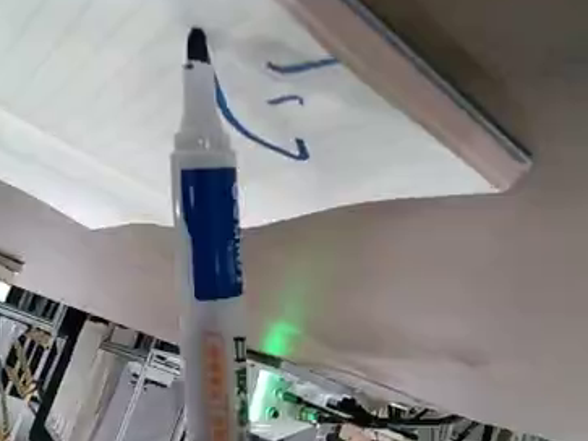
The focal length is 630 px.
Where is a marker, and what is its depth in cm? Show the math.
Location: (203, 159)
Endpoints: (181, 332), (244, 328)
Span in the image = √((244 - 181)² + (332 - 328)²) = 63 px
Actual span ≈ 1.3 cm
Depth = focal length · actual span / span in the image = 630 · 1.3 / 63 = 13.0 cm
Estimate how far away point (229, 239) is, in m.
0.125
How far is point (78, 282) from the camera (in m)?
0.794
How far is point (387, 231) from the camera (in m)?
0.236
